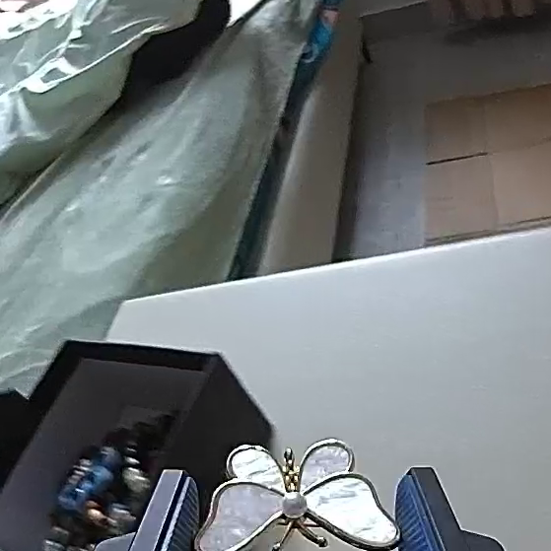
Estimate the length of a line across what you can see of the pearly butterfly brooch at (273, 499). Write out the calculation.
True span ≈ 3.4 cm
Edges: (211, 503), (375, 493)
Span in pixels = √((375 − 211)² + (503 − 493)²) = 164 px
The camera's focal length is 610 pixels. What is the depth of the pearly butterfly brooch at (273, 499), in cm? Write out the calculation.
Depth = focal length × true span ÷ span in pixels = 610 × 3.4 ÷ 164 = 12.6 cm
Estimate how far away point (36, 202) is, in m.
0.60
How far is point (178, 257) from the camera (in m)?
0.49
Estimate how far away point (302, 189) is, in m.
0.80
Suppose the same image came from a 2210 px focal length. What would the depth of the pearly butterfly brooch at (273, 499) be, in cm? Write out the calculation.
Depth = focal length × true span ÷ span in pixels = 2210 × 3.4 ÷ 164 = 45.8 cm
